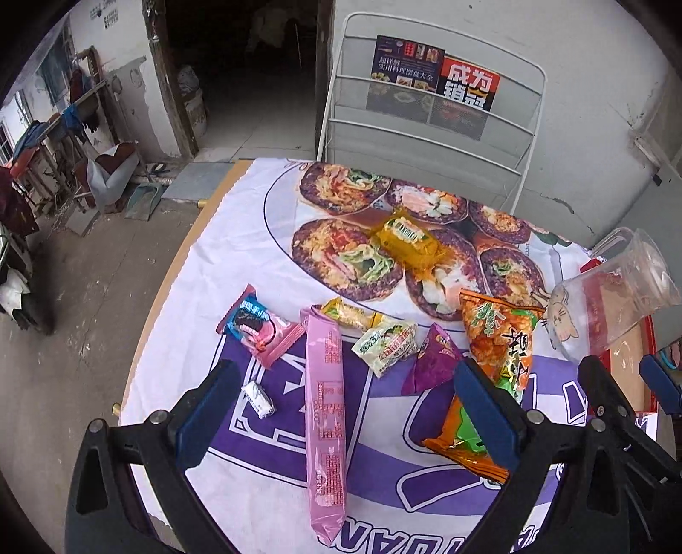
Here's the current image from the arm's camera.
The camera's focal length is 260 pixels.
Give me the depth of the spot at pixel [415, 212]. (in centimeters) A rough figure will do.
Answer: Around 38 centimeters.
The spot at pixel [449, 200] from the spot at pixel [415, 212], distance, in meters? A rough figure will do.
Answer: Around 0.08 meters.
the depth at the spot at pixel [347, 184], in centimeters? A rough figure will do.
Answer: Around 39 centimeters.
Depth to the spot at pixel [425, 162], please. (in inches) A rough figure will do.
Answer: Around 25 inches.
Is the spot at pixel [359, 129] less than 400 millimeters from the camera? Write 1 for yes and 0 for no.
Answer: 0
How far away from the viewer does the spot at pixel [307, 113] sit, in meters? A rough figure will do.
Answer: Around 1.49 meters.
